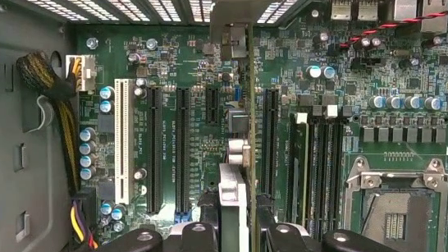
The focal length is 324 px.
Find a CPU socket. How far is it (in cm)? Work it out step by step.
Location: (396, 217)
Edges: (343, 209), (446, 213)
Size in the image = sqrt((446 - 343)**2 + (213 - 209)**2) = 103 px
True size ~ 7.8 cm
Distance = focal length * true size / size in the image = 324 * 7.8 / 103 = 24.5 cm
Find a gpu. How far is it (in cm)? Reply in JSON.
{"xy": [233, 208], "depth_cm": 12.8}
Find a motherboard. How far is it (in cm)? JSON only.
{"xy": [200, 69], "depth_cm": 22.9}
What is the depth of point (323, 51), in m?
0.229
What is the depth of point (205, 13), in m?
0.188
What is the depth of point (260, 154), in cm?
23.1
